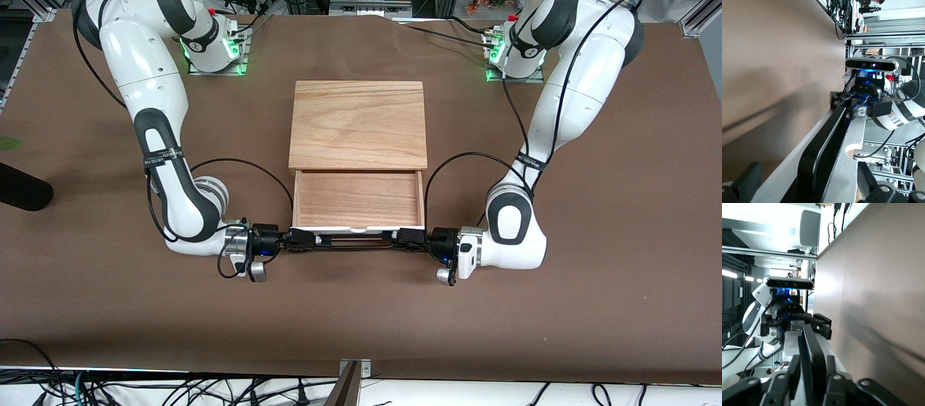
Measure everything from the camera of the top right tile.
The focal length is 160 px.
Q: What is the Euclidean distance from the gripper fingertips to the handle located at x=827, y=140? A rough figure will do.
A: 3 centimeters.
